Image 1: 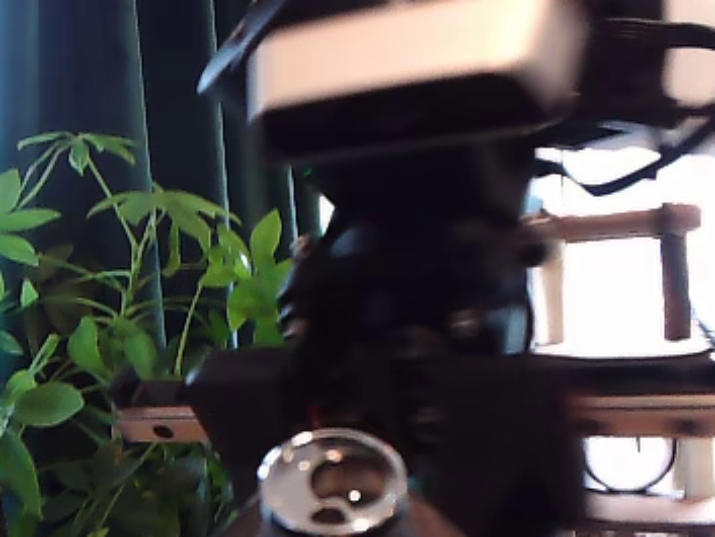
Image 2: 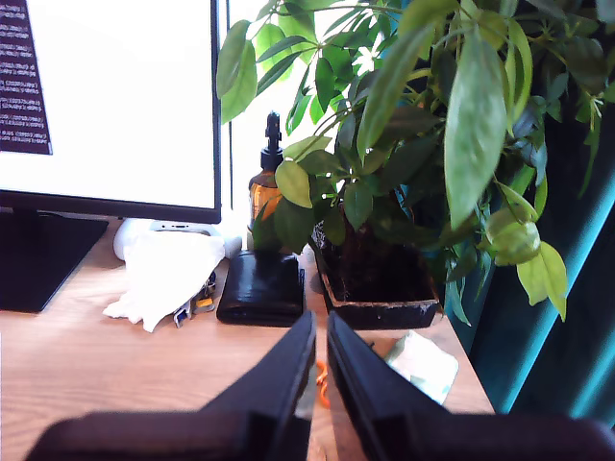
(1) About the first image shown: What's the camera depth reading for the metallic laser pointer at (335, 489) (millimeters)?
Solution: Roughly 102 millimeters.
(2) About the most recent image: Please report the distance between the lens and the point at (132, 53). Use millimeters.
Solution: It's roughly 375 millimeters from the lens.
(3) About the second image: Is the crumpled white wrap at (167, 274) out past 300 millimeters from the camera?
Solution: Yep.
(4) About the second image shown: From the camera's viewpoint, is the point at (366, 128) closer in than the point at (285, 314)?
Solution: Yep.
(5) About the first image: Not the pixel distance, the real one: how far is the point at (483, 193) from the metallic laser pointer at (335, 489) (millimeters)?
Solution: I'd say 212 millimeters.
